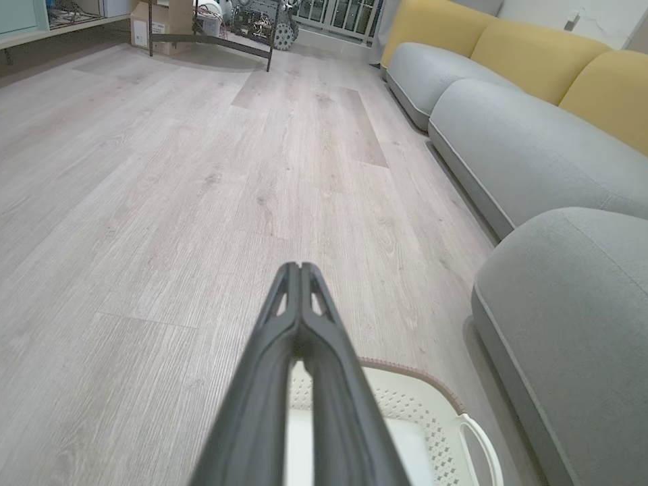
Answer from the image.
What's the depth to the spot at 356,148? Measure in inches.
Approximately 58.0 inches.
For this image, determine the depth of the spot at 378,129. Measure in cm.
Its depth is about 176.7 centimetres.
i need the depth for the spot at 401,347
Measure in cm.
I'd estimate 69.5 centimetres.
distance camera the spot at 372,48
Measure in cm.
Estimated at 335.1 centimetres.
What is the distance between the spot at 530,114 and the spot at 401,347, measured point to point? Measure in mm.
roughly 1029 millimetres
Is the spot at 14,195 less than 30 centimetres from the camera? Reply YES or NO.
NO
